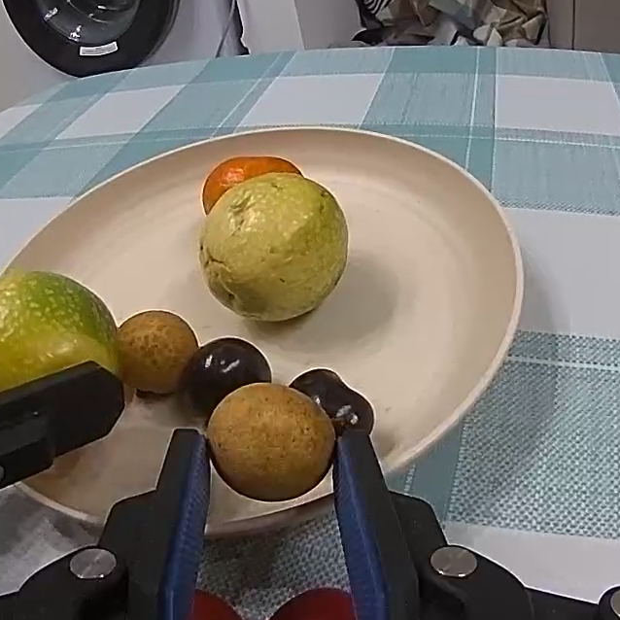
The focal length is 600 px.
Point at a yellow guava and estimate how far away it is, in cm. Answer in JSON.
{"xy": [272, 248], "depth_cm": 17.6}
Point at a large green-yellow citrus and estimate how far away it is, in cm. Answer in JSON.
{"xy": [27, 329], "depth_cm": 13.9}
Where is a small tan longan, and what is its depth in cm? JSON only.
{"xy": [269, 440], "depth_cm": 11.4}
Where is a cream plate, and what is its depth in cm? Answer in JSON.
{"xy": [446, 256], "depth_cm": 21.0}
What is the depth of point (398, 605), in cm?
7.1
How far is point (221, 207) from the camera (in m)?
0.188
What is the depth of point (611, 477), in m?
0.141
